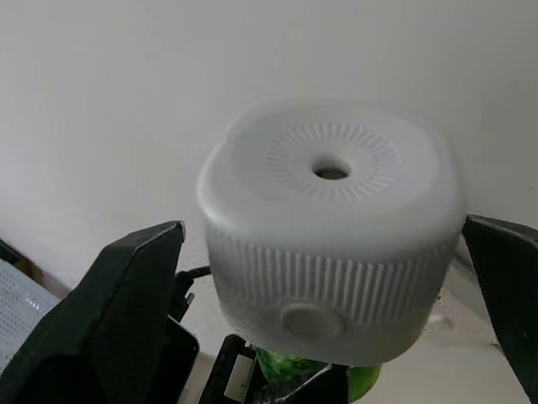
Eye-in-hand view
What gripper opening do I need for the mosquito repellent heater?
(a) 99 millimetres
(b) 54 millimetres
(c) 182 millimetres
=> b
So how far away from us is the mosquito repellent heater in this picture?
(a) 105 millimetres
(b) 74 millimetres
(c) 148 millimetres
(d) 53 millimetres
=> b
